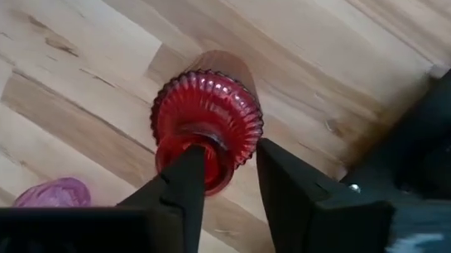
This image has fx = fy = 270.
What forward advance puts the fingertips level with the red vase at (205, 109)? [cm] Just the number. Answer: 1.4
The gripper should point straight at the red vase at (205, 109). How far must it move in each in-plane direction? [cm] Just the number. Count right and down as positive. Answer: -1.1, -1.2
